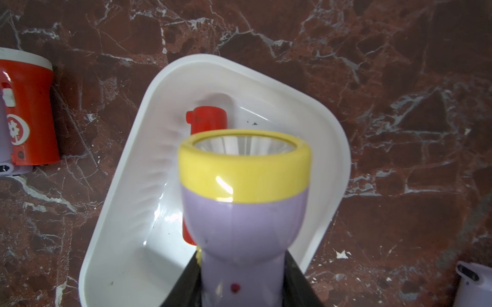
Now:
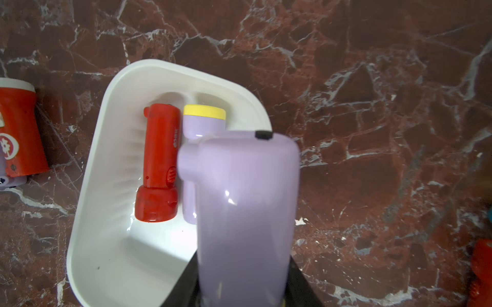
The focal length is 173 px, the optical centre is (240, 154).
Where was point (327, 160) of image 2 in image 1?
[382, 191]
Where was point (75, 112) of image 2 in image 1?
[97, 99]
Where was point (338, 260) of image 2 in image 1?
[379, 302]
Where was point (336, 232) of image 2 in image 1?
[381, 271]
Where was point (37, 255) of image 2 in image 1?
[36, 252]
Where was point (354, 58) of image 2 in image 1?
[428, 82]
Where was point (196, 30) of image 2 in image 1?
[248, 25]
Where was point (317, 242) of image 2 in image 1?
[358, 279]
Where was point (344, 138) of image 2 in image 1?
[404, 169]
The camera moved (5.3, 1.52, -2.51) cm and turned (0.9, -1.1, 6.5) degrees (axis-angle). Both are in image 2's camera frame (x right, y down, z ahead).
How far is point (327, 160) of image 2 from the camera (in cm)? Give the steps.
In image 1: (382, 191)
Lens distortion: small
With the camera's turn undone = (382, 191) rotated by (-0.9, 1.1, -6.5) degrees = (392, 178)
Disparity in x = 392 - 327 = 65 px
Pixels from centre = 392 - 240 = 152 px
Depth = (focal length * move right - pixels from centre * move ahead) / disparity = (173 * 5.3 - 152 * (-2.51)) / 65 = (916.9 - (-381.52)) / 65 = 1298.42 / 65 = 20.0 cm
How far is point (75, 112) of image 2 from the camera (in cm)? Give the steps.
In image 1: (97, 99)
Lens distortion: small
With the camera's turn undone = (97, 99) rotated by (-0.9, 1.1, -6.5) degrees = (98, 119)
Disparity in x = 98 - 75 = 23 px
Pixels from centre = 98 - 240 = -142 px
Depth = (focal length * move right - pixels from centre * move ahead) / disparity = (173 * 5.3 - (-142) * (-2.51)) / 23 = (916.9 - 356.42) / 23 = 560.48 / 23 = 24.4 cm
